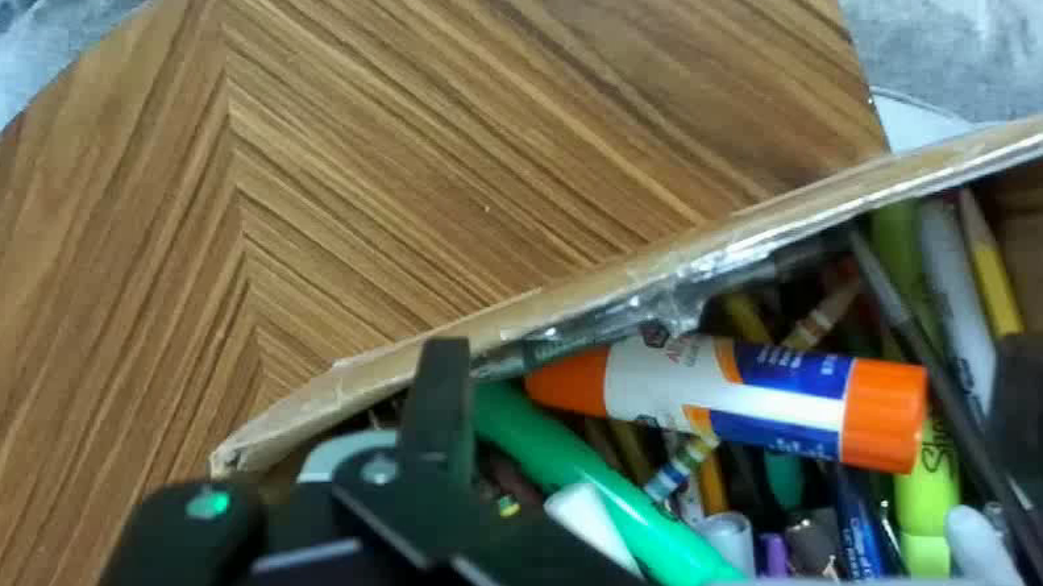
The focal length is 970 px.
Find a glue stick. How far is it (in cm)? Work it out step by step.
Pixel: (761, 395)
Edges: (717, 438), (734, 342)
Size in pixels = sqrt((734 - 717)^2 + (438 - 342)^2) = 97 px
Physical size ≈ 2.5 cm
Distance from the camera = focal length * physical size / size in pixels = 970 * 2.5 / 97 = 25.0 cm
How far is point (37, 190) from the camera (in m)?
0.302
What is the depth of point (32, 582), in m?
0.307
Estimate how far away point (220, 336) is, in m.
0.303
